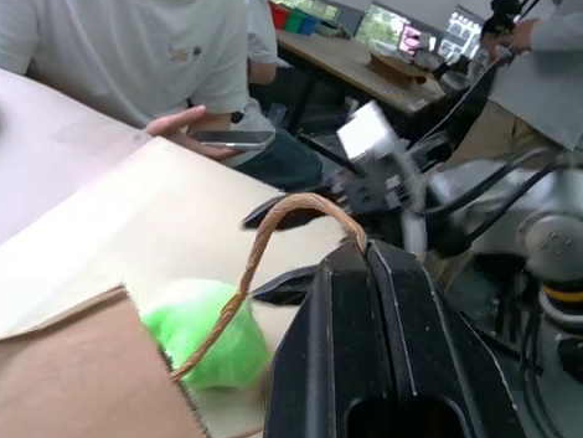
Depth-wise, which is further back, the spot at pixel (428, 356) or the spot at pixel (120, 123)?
The spot at pixel (120, 123) is the farther one.
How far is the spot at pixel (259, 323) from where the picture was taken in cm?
I'd estimate 43.3 cm.
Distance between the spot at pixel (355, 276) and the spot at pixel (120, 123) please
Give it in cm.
~69.5 cm
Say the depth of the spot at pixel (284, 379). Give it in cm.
The spot at pixel (284, 379) sits about 6.4 cm away.
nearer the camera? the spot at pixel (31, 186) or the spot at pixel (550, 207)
The spot at pixel (550, 207) is closer to the camera.
